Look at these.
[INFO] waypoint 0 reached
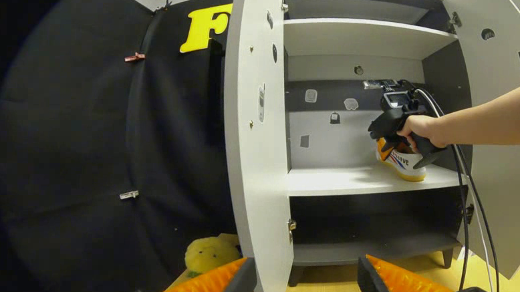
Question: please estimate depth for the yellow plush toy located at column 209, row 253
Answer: 20.7 inches

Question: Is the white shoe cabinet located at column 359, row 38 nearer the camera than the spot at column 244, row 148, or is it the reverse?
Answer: the spot at column 244, row 148

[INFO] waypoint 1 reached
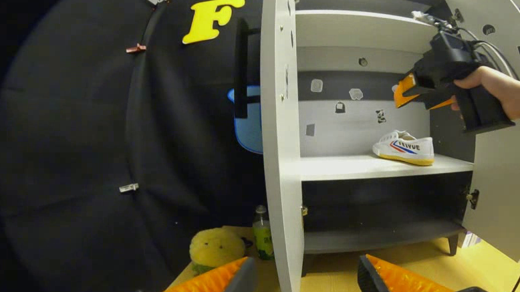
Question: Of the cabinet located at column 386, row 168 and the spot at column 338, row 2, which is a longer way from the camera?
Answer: the spot at column 338, row 2

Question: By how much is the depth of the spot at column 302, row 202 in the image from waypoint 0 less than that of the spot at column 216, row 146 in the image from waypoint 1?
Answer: 6.8 inches

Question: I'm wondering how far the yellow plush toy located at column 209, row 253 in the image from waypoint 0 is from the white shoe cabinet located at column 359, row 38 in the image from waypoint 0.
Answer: 32.6 inches

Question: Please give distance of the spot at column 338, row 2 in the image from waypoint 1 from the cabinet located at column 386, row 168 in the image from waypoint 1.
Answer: 25.5 inches

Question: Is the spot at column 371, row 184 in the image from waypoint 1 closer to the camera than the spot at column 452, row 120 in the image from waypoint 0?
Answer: no

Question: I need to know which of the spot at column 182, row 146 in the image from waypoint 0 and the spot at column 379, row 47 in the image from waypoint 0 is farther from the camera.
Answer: the spot at column 182, row 146 in the image from waypoint 0

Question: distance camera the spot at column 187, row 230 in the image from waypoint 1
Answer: 34.9 inches

